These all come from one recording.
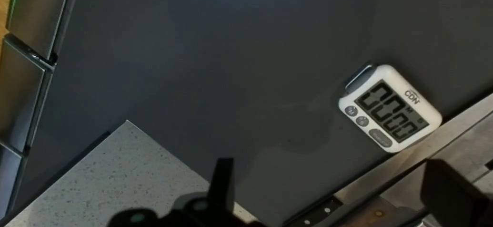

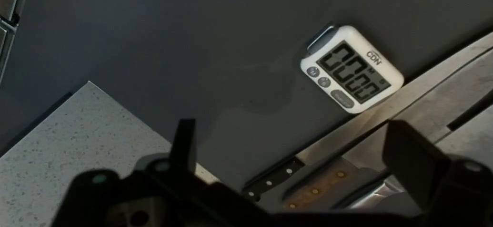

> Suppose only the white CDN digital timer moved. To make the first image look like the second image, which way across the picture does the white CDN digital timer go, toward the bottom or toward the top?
toward the top
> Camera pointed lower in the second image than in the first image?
yes
